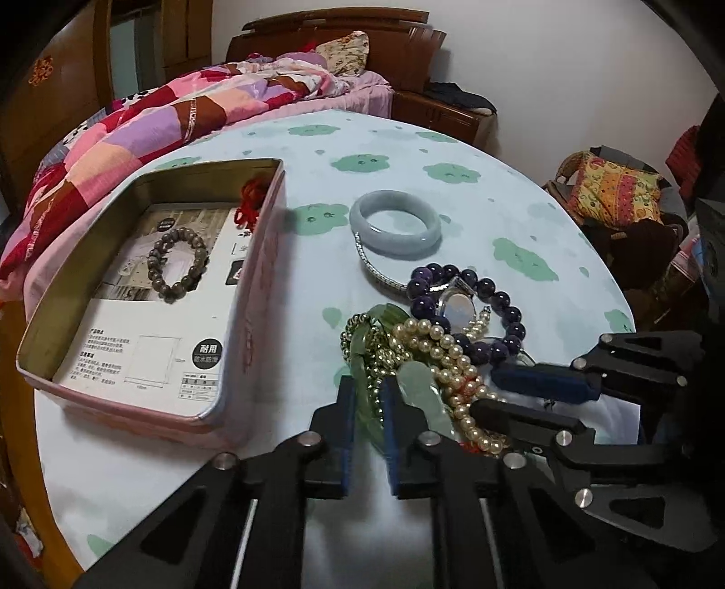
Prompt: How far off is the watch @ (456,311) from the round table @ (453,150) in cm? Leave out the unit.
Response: 28.8

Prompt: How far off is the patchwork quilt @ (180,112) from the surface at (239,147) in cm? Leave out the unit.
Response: 68.0

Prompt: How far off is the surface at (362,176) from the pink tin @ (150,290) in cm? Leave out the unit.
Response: 21.9

